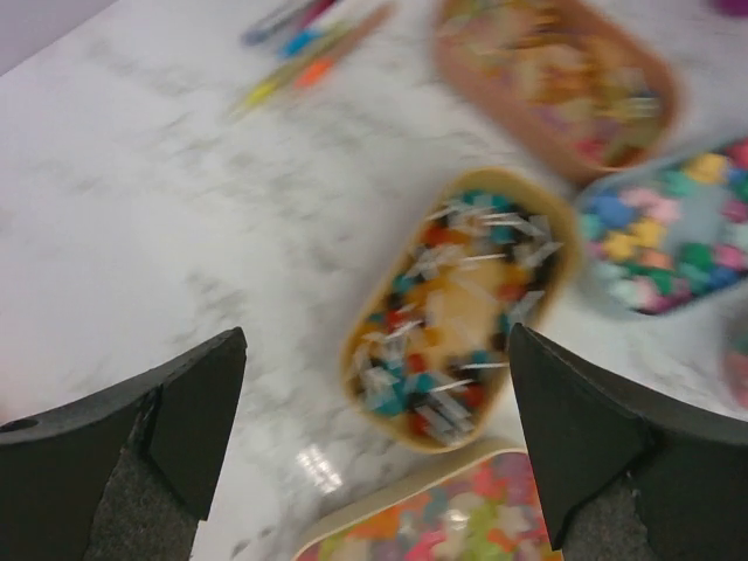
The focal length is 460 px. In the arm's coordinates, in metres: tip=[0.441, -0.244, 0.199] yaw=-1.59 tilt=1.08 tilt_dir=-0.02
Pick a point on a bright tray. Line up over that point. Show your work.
Bright tray: at (444, 520)
Spot straight below the gripper: (376, 359)
Gap right in the image ≈ 0.046 m
Gap up in the image ≈ -0.110 m
Image right, in the arm's axes = (cos(yaw), sin(yaw)) = (cos(-1.59), sin(-1.59)) = (-0.019, -1.000)
Image up, in the arm's axes = (-sin(yaw), cos(yaw)) = (1.000, -0.019)
Move = gap right × image right + gap up × image up = 0.046 × (-0.019, -1.000) + (-0.110) × (1.000, -0.019) = (-0.111, -0.044) m
Target = tip + move = (0.441, -0.244) + (-0.111, -0.044) = (0.330, -0.288) m
Distance to move = √((-0.111)² + (-0.044)²) = 0.119 m
Already lined up (within 0.02 m)? 0.119 ≥ 0.02, so no
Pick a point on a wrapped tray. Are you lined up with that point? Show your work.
Wrapped tray: at (462, 303)
Spot straight below the gripper: (376, 359)
Gap right in the image ≈ 0.061 m
Gap up in the image ≈ 0.040 m
Image right, in the arm's axes = (cos(yaw), sin(yaw)) = (cos(-1.59), sin(-1.59)) = (-0.019, -1.000)
Image up, in the arm's axes = (-sin(yaw), cos(yaw)) = (1.000, -0.019)
Move = gap right × image right + gap up × image up = 0.061 × (-0.019, -1.000) + 0.040 × (1.000, -0.019) = (0.039, -0.062) m
Target = tip + move = (0.441, -0.244) + (0.039, -0.062) = (0.480, -0.306) m
Distance to move = √(0.039² + (-0.062)²) = 0.073 m
Lined up (within 0.02 m)? 0.073 ≥ 0.02, so no
